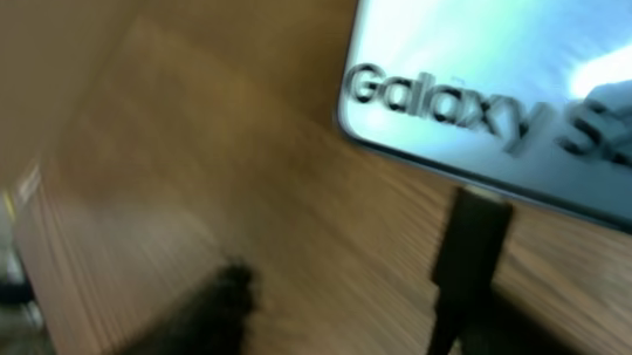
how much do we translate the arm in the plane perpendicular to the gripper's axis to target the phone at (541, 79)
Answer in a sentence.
Shift 0.031 m to the right and 0.054 m up.
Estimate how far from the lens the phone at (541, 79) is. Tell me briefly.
Maybe 0.064 m.
